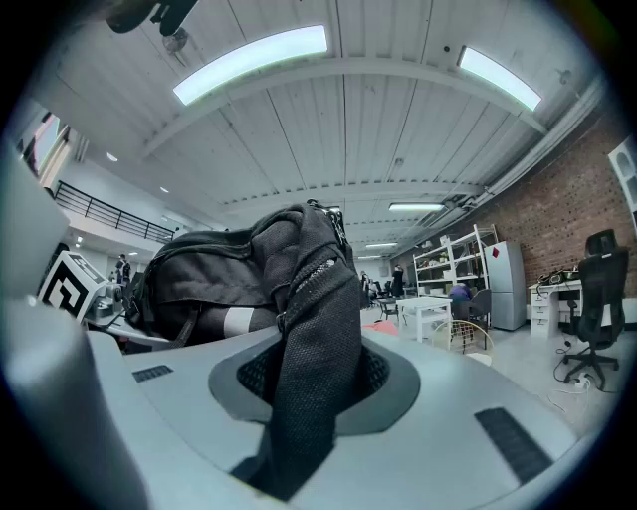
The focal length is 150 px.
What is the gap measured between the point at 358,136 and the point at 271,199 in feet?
6.38

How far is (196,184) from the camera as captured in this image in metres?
2.22

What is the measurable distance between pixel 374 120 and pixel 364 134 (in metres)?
0.24

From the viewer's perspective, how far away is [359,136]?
1645 millimetres

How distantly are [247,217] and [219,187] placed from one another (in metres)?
1.32

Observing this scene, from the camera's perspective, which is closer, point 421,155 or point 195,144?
point 195,144

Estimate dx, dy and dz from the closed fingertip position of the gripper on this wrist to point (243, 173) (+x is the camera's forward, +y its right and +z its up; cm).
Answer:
(209.0, -125.1, 139.5)

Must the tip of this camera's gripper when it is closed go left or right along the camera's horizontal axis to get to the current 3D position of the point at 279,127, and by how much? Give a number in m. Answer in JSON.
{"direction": "left", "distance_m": 0.469}

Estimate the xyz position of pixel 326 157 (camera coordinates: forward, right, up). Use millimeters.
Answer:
(2016, 126, 1429)

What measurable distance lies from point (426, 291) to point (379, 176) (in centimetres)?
389.7

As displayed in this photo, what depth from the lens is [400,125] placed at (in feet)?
4.57

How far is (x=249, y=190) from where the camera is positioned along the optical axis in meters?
2.66

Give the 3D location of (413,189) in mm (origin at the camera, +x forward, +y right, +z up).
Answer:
(2462, 1810, 1222)

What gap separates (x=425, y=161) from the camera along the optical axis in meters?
1.94

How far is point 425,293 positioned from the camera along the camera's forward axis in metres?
4.15

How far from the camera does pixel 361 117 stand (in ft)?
4.46

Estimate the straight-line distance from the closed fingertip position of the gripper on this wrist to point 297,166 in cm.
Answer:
254.0

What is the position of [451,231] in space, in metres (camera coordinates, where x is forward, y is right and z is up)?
(3.577, 3.929, 0.660)

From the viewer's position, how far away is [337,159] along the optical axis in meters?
2.06

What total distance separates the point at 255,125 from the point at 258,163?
676 mm

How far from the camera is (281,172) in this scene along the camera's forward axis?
227.7 centimetres

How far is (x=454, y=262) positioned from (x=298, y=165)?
4087 mm
